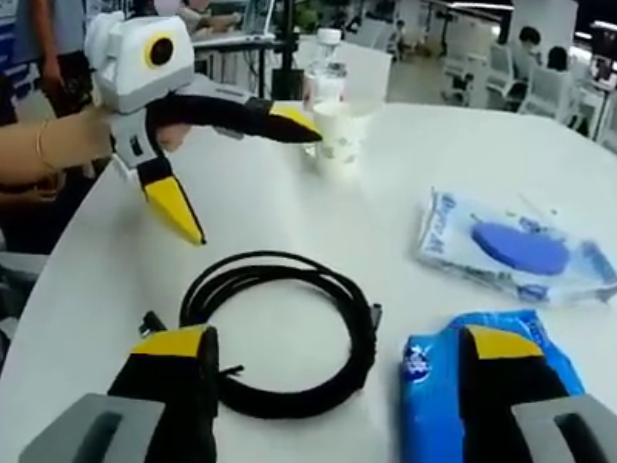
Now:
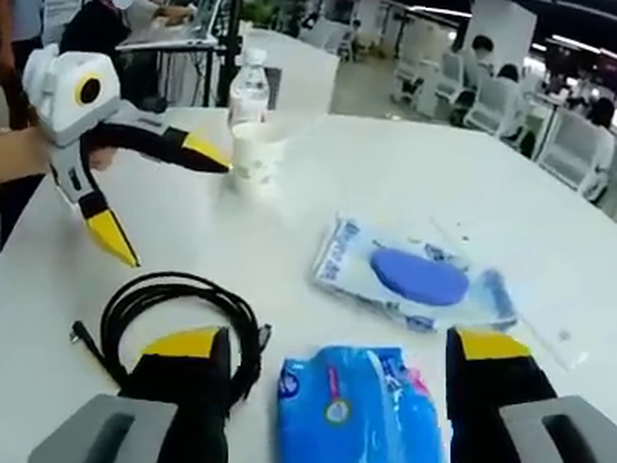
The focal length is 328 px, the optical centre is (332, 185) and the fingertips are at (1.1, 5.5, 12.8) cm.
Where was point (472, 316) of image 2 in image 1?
[579, 284]
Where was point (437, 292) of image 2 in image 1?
[541, 262]
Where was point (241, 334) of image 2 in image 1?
[348, 315]
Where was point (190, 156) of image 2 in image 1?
[277, 125]
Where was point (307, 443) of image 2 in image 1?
[444, 432]
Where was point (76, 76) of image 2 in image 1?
[145, 34]
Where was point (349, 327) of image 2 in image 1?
[462, 302]
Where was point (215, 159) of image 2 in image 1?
[306, 126]
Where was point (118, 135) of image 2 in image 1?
[191, 109]
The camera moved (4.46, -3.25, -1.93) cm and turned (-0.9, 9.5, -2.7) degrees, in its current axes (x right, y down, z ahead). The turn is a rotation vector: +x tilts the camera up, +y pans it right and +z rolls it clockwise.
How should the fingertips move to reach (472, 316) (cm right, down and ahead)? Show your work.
Same point in image 1: (579, 284)
Lens distortion: too large to triangulate
Depth ≈ 27.9 cm
Right of the camera ≈ 13.5 cm
Down from the camera ≈ 12.7 cm
From the fingertips = (right, down, depth) − fingertips = (13.5, 12.7, 27.9) − (1.1, 5.5, 12.8) = (12.4, 7.2, 15.1) cm
Between the fingers? no
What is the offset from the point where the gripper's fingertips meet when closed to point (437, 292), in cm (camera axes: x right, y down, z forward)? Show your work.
Same point in image 1: (541, 262)
Lens distortion: too large to triangulate
Depth ≈ 30.7 cm
Right of the camera ≈ 10.6 cm
Down from the camera ≈ 10.8 cm
From the fingertips = (right, down, depth) − fingertips = (10.6, 10.8, 30.7) − (1.1, 5.5, 12.8) = (9.5, 5.3, 17.9) cm
Between the fingers? no
